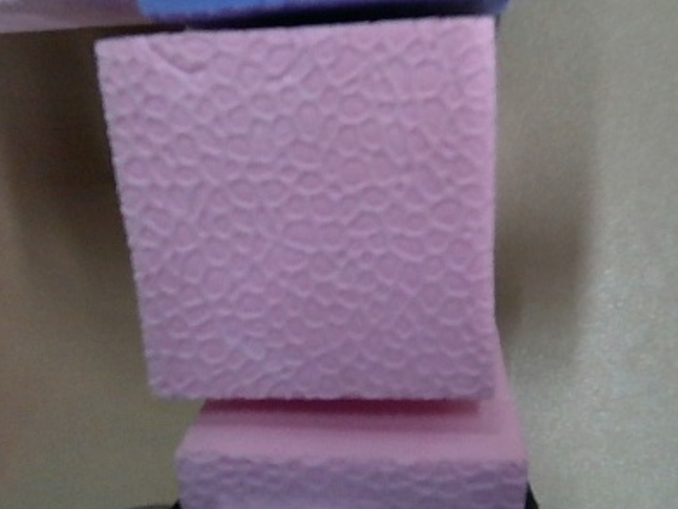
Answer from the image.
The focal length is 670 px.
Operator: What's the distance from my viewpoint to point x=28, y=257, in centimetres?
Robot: 18.4 centimetres from the camera.
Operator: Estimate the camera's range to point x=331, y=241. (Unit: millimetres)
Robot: It's roughly 106 millimetres from the lens.
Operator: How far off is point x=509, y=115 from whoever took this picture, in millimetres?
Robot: That's 151 millimetres.
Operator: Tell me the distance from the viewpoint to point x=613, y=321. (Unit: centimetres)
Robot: Close to 15.9 centimetres.
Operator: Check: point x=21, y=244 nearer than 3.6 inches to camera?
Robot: No
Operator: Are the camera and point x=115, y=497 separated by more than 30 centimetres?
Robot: No
